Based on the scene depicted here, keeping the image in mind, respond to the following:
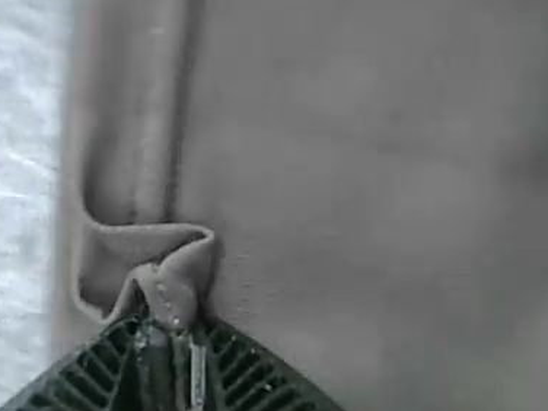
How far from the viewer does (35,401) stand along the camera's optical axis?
0.096 m

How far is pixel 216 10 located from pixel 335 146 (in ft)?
0.100

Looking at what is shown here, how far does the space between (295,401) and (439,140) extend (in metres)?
0.051

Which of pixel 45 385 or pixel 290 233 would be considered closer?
pixel 45 385

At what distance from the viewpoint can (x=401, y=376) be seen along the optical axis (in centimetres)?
12.6

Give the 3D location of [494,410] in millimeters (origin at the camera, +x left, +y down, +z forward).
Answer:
(-41, 38, 129)

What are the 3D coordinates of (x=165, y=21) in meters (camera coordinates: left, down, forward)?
(0.018, -0.030, 0.108)

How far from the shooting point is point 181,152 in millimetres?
114

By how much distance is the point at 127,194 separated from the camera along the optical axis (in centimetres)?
11.4

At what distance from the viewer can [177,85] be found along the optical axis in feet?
0.365

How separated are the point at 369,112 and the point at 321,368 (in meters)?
0.047

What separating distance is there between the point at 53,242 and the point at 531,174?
8.6 cm

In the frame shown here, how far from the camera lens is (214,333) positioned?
11.5 centimetres

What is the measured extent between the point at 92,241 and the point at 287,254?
0.035 m

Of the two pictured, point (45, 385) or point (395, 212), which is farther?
point (395, 212)

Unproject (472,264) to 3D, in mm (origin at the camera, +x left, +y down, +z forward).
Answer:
(-35, 11, 123)

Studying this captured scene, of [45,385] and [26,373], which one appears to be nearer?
[45,385]

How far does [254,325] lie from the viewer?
12.2 centimetres

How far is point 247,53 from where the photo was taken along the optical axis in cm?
11.2

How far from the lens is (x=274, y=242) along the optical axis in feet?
0.391
